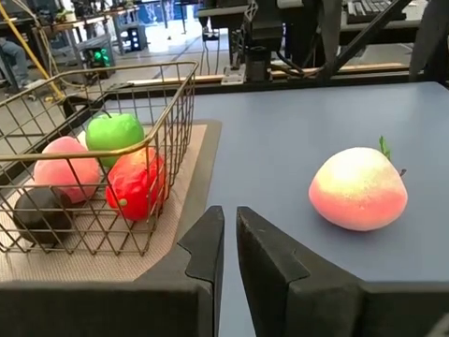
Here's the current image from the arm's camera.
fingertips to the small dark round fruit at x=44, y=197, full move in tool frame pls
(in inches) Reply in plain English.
Go 6.8 inches to the left, 3.0 inches down and 7.4 inches forward.
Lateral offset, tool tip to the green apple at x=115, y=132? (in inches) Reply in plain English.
Roughly 5.0 inches to the left.
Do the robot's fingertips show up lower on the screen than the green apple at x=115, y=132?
Yes.
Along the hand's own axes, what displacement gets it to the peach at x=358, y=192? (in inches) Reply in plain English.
Using the gripper's own axes, the move from the fingertips to the peach at x=358, y=192 is 4.9 inches to the right, 2.0 inches down and 5.7 inches forward.
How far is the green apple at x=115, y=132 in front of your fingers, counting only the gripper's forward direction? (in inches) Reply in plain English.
Around 12.1 inches to go.
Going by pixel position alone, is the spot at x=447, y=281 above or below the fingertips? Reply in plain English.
In the 2D image, the spot at x=447, y=281 is below the fingertips.
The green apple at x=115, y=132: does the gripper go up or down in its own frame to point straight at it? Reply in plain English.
For pointing at the green apple at x=115, y=132, the required vertical shift in the gripper frame is down.
